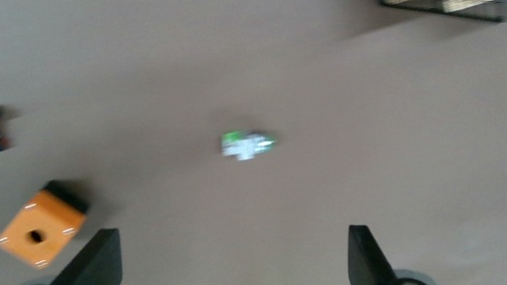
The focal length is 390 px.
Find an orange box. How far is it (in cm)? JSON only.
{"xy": [51, 219], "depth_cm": 50.4}
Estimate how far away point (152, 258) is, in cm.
61.2
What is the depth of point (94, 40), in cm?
50.8
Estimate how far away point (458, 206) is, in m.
0.64
